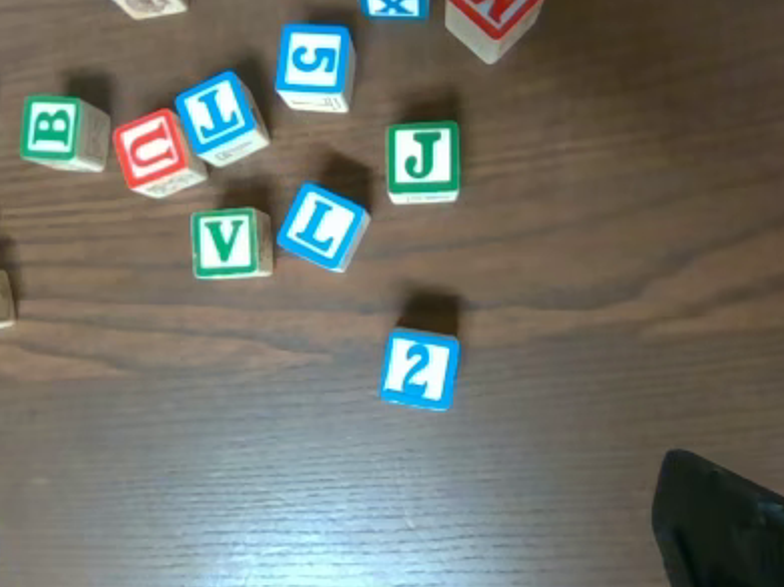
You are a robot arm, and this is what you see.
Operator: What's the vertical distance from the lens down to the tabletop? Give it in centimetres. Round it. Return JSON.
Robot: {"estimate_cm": 31}
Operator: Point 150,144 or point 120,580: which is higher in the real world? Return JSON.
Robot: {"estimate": "point 150,144"}
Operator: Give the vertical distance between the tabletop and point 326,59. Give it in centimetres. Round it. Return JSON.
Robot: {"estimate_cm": 3}
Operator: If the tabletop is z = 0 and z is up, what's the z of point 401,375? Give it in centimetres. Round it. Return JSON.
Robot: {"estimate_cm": 3}
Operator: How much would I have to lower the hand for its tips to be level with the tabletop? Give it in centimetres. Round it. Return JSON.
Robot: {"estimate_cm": 22}
